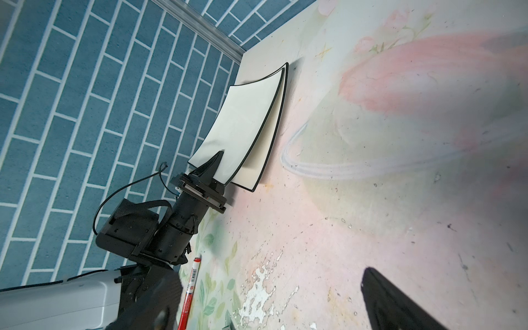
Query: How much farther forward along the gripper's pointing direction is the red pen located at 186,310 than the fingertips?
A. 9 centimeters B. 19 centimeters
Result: B
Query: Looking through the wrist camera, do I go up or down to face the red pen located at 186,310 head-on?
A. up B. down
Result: B
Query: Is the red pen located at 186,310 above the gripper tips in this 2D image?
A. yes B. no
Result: B
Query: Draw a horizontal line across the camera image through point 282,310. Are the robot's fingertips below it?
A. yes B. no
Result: B
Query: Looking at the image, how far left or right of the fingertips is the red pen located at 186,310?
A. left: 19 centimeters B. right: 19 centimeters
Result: A
